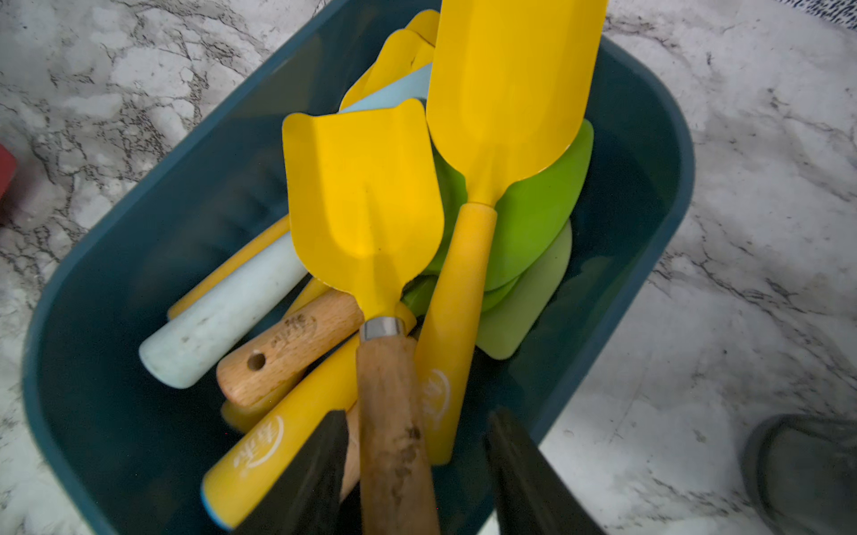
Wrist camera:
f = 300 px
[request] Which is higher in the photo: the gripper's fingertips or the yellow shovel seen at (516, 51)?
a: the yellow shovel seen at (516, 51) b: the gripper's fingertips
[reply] a
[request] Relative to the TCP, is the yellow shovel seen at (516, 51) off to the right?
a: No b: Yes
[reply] b
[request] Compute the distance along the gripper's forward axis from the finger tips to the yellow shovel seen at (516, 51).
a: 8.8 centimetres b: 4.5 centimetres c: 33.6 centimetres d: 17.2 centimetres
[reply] a
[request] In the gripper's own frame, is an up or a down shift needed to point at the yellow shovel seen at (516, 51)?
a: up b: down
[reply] a
